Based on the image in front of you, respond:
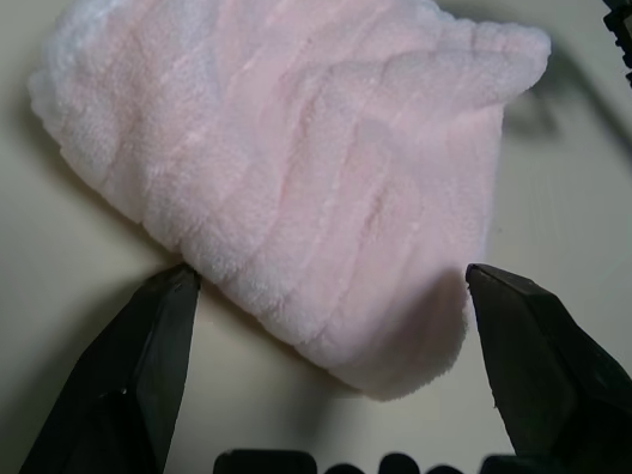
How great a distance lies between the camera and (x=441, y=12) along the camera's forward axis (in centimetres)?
19.2

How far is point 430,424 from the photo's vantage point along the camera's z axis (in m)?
0.15

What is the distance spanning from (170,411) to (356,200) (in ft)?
0.21

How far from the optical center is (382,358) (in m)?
0.12

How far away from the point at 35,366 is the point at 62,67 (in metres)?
0.06

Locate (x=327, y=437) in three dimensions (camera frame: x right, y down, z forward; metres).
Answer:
(0.003, 0.055, 0.130)

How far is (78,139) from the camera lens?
10.1 cm

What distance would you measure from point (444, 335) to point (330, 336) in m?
0.04

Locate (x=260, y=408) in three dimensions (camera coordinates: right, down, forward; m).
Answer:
(-0.014, 0.044, 0.121)

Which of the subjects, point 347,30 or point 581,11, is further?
point 581,11

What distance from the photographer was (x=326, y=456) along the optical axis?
0.418 feet

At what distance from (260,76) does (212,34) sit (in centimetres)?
1.9

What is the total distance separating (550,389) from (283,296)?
5.6 cm

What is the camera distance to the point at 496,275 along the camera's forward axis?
11.1cm

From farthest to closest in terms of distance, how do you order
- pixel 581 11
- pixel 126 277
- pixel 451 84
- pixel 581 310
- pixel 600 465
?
pixel 581 11, pixel 581 310, pixel 451 84, pixel 126 277, pixel 600 465

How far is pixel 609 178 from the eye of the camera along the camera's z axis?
0.33m

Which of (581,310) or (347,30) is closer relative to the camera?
(347,30)

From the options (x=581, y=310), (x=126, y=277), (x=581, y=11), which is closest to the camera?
(x=126, y=277)

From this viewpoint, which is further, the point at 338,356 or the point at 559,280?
the point at 559,280

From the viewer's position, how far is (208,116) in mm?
99

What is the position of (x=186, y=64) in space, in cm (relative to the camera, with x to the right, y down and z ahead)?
(-2.7, -3.6, 9.7)

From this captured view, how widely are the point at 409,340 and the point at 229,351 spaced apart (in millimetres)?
48

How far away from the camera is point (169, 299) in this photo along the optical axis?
93 mm
